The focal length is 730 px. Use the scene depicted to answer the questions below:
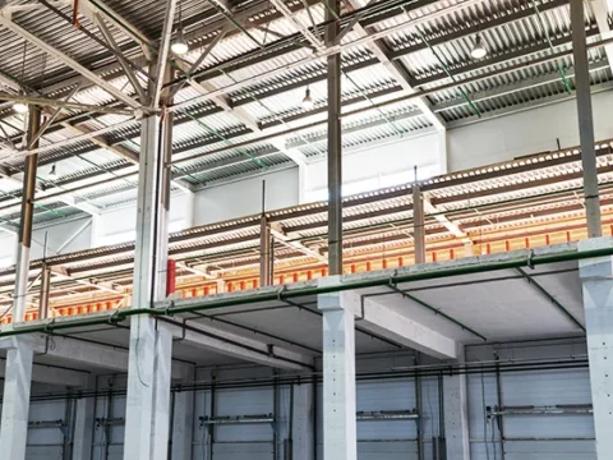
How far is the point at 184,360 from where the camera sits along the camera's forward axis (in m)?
27.3

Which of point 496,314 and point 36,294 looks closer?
point 496,314

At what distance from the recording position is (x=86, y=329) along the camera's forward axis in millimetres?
20488

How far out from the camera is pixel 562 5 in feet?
66.2

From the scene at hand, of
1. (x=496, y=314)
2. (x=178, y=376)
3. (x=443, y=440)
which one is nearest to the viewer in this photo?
(x=496, y=314)

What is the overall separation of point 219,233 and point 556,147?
37.2 feet

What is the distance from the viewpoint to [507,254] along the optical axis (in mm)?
14769

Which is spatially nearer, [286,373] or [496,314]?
[496,314]

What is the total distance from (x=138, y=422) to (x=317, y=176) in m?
12.9

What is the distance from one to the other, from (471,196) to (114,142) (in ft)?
41.1

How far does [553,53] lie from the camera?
21.7m

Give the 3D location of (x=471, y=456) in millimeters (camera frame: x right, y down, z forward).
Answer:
(5080, 7055, 22658)

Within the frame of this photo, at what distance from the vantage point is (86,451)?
1181 inches

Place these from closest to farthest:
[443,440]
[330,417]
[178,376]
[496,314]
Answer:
[330,417]
[496,314]
[443,440]
[178,376]

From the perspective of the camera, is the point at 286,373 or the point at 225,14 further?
the point at 286,373

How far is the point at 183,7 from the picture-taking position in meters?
20.2

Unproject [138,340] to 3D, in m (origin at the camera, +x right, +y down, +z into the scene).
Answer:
(-4.39, 2.88, 18.45)

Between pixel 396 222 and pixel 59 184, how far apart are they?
46.9 feet

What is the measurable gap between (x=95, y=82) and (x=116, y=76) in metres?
1.23

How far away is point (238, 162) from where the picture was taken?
28.6 m

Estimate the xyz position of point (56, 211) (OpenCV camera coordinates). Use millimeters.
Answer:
(-11625, -846, 32913)

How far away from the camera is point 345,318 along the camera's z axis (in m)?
16.2

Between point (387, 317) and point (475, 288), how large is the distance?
2.47 metres
